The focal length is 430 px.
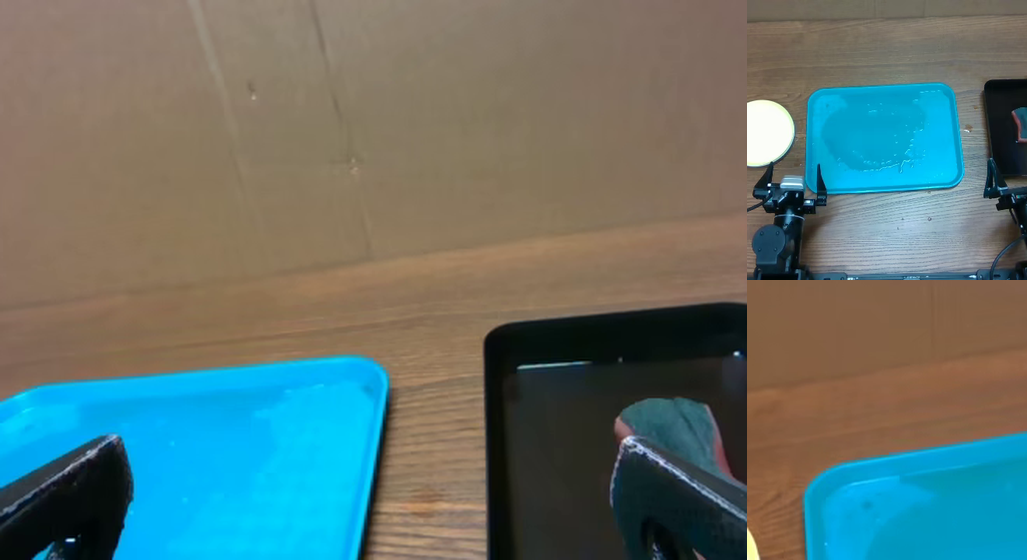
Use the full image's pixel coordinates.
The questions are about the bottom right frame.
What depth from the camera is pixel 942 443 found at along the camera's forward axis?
0.444 m

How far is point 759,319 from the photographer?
56.6 cm

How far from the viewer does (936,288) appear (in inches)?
23.41

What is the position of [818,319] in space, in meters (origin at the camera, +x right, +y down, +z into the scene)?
(-0.094, -0.136, 0.582)

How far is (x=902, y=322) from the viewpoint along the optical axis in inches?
23.87

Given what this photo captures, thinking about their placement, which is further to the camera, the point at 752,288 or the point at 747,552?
the point at 752,288

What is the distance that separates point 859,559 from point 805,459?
0.152 meters

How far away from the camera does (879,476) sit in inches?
15.50

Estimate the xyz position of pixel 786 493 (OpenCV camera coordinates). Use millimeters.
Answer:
(-93, 69, 387)

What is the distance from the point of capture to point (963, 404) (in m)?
0.509

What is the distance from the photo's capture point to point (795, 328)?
581mm

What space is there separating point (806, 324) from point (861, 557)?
36.8 cm

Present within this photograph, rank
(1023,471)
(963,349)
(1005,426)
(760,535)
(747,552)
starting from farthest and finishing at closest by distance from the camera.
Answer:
(963,349) > (1005,426) > (1023,471) > (760,535) > (747,552)

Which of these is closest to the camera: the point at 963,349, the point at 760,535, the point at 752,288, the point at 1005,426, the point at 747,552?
the point at 747,552

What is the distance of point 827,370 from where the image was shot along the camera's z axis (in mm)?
616

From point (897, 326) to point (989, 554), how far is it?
375 mm

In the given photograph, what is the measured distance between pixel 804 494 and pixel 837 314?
11.45 inches

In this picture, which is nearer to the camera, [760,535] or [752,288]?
[760,535]

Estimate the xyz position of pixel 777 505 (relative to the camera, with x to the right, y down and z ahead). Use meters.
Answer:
(-0.098, 0.077, 0.373)

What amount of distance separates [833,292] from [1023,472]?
337 millimetres

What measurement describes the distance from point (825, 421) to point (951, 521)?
0.216 m

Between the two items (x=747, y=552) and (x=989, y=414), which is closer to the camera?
(x=747, y=552)

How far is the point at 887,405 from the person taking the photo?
1.727 ft
